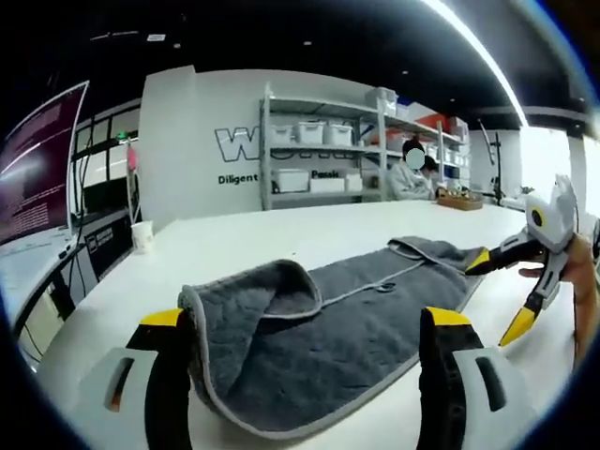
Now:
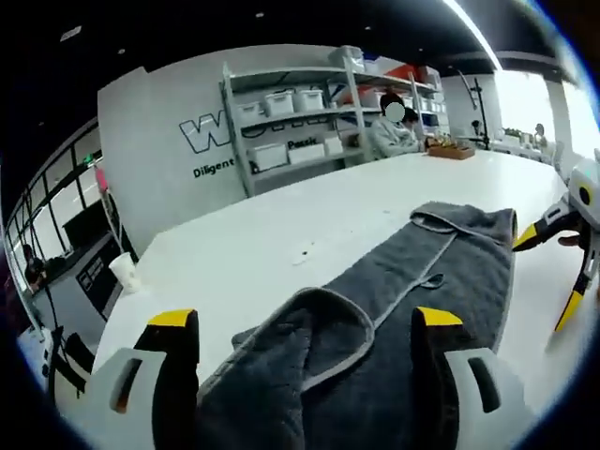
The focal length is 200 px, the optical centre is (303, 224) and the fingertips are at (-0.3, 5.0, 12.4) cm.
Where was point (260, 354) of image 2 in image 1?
[231, 292]
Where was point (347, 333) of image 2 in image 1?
[300, 299]
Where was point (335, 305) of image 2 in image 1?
[298, 276]
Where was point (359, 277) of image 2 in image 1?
[327, 273]
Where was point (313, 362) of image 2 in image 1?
[270, 310]
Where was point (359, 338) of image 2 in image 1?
[309, 305]
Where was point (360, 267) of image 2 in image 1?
[330, 267]
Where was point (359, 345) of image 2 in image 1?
[307, 309]
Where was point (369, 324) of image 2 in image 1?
[319, 300]
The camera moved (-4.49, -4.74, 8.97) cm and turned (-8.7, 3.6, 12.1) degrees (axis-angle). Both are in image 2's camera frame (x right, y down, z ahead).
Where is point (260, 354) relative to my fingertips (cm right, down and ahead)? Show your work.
In image 1: (231, 292)
Lens distortion: too large to triangulate
Estimated depth ≈ 14.2 cm
Right of the camera ≈ -3.8 cm
Down from the camera ≈ 11.2 cm
Offset = (right, down, depth) - fingertips = (-3.8, 11.2, 14.2) - (-0.3, 5.0, 12.4) = (-3.5, 6.2, 1.8) cm
Between the fingers? no
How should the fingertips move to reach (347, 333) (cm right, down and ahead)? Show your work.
In image 1: (300, 299)
Lens distortion: too large to triangulate
Estimated depth ≈ 17.5 cm
Right of the camera ≈ 4.3 cm
Down from the camera ≈ 10.9 cm
Offset = (right, down, depth) - fingertips = (4.3, 10.9, 17.5) - (-0.3, 5.0, 12.4) = (4.6, 5.9, 5.1) cm
Between the fingers? no
